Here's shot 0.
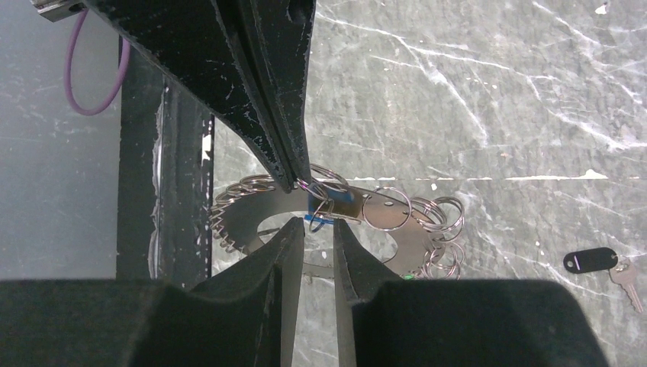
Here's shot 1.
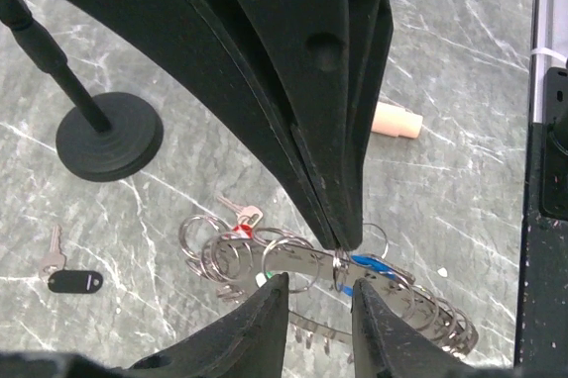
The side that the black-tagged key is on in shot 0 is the right.
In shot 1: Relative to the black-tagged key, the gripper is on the right.
